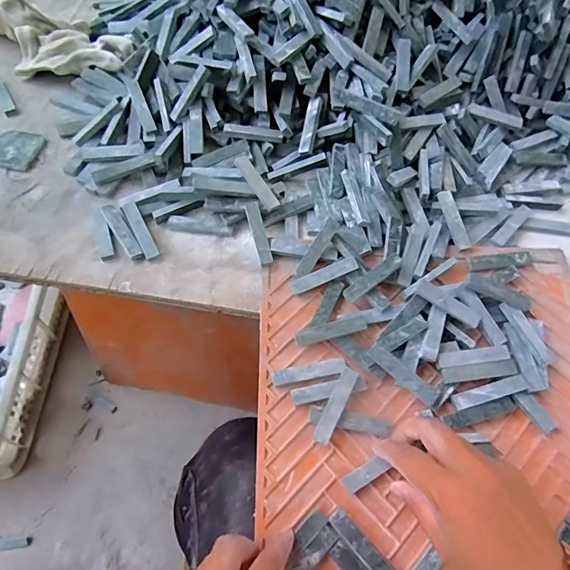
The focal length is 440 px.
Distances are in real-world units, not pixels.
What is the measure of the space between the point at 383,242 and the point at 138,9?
0.413 metres

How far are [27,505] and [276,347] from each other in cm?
58.5

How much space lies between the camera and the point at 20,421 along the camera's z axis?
0.711 meters

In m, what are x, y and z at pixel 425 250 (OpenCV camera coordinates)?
(0.130, -0.032, 0.407)

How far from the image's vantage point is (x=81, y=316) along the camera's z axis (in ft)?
2.048

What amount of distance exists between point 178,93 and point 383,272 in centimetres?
28.6

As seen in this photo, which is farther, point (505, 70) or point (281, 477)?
point (505, 70)

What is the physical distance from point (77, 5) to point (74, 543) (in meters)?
0.770

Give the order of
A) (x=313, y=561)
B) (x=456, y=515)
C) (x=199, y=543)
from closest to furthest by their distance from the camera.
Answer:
(x=456, y=515), (x=313, y=561), (x=199, y=543)

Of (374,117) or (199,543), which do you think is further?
(374,117)

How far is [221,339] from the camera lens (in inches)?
23.84

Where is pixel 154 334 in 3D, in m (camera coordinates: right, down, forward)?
(-0.185, 0.070, 0.624)

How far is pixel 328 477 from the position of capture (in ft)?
1.124

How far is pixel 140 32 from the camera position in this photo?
1.601 feet

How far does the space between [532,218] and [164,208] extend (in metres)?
0.368

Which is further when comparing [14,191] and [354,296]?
[14,191]

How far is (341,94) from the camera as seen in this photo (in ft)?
1.430

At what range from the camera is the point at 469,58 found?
1.553 ft

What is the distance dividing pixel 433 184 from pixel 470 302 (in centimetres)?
12.7

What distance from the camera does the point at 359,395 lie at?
0.367 m

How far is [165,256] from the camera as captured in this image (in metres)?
0.412

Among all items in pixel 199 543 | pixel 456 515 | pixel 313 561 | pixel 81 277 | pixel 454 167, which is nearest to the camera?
pixel 456 515

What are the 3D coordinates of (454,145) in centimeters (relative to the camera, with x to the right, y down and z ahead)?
(17.7, -14.6, 46.1)
